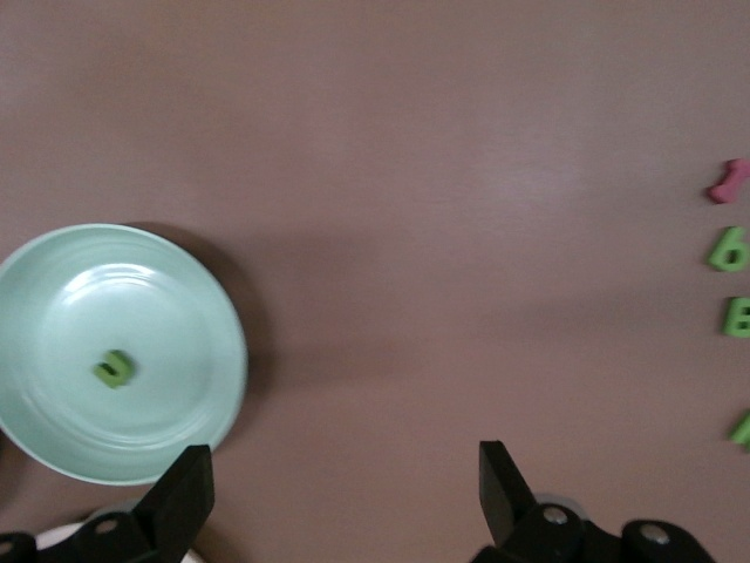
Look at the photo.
**Tell me whether the green plate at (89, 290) is above or below the gripper axis in the wrist view, and how far. No need to be exact. Answer in a sentence.**
On the wrist cam picture, the green plate is away from where the fingers aim, vertically, by 0.03 metres up.

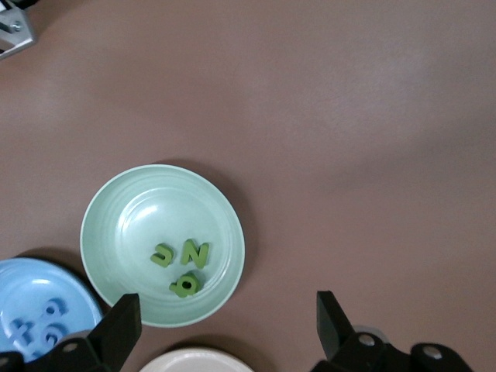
**Tell me whether the blue plate at (47, 305) is above or below the gripper axis in the wrist view, and how far. No need to be exact. Answer in a sentence.**
On the wrist cam picture, the blue plate at (47, 305) is away from where the fingers aim, vertically, by 0.12 metres down.

